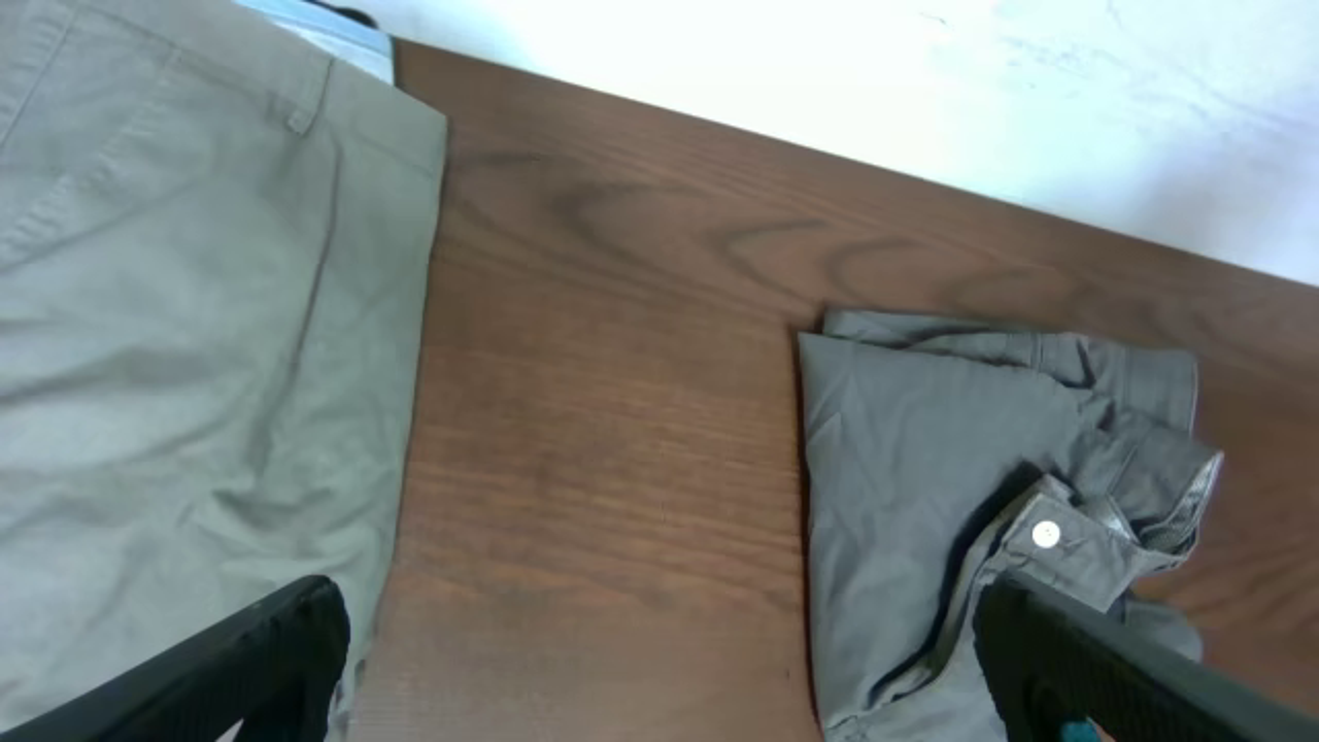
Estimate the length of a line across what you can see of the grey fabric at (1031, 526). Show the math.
Physical span ~ 25.4 cm
Edge pixels: (810, 526), (1196, 526)
Span in the image = 1196 - 810 = 386 px
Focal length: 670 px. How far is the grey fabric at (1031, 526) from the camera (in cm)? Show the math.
Distance from the camera = focal length * physical span / span in the image = 670 * 25.4 / 386 = 44.1 cm
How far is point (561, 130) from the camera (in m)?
0.47
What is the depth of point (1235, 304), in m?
0.67
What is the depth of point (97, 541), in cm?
28.0
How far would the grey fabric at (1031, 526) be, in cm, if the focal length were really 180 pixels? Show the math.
Distance from the camera = focal length * physical span / span in the image = 180 * 25.4 / 386 = 11.8 cm
